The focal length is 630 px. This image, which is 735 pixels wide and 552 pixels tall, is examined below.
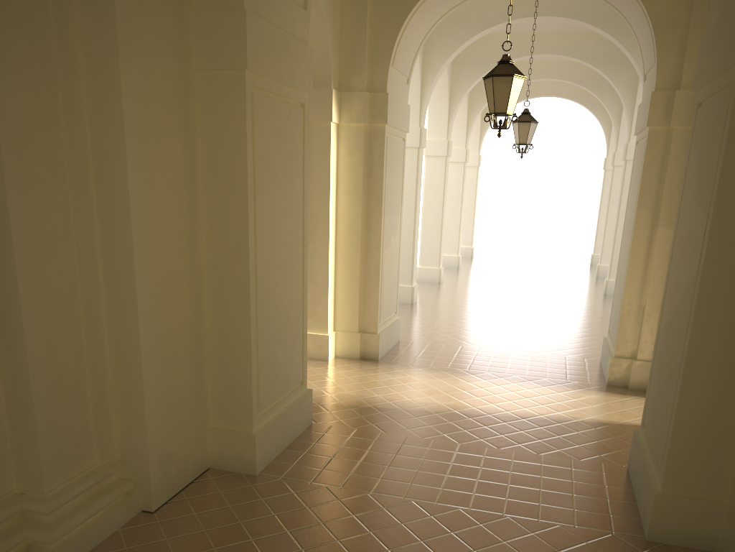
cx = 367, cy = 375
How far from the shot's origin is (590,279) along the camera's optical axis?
20.5 meters

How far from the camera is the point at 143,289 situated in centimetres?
485

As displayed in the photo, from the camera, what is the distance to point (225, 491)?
5.74 metres

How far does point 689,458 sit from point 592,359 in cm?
603

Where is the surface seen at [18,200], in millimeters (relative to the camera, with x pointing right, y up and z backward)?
(-2245, 1127, -4041)

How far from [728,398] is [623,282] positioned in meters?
4.77

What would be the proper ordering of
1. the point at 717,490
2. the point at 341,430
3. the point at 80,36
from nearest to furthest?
1. the point at 80,36
2. the point at 717,490
3. the point at 341,430

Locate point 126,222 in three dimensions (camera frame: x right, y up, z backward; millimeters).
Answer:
(-1775, 1133, -4634)

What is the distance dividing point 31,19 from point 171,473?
11.5 ft

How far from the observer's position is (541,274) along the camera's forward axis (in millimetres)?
21513

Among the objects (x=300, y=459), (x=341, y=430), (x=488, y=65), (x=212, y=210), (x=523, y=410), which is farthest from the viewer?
(x=488, y=65)

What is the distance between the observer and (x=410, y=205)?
14574 millimetres

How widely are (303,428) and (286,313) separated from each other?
146 cm

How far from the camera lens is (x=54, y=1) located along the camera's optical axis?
4.11 metres

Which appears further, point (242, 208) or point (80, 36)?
point (242, 208)

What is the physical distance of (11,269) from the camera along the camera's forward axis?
13.4 ft

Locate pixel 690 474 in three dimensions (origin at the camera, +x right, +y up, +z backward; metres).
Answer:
(2.55, -0.77, -4.97)

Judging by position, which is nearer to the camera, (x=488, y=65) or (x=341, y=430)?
(x=341, y=430)

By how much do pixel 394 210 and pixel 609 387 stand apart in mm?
4376

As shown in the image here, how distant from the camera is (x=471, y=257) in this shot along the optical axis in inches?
1016

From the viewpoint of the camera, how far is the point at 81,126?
4.45m

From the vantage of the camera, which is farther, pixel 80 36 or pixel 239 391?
pixel 239 391

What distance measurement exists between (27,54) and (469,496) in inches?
188
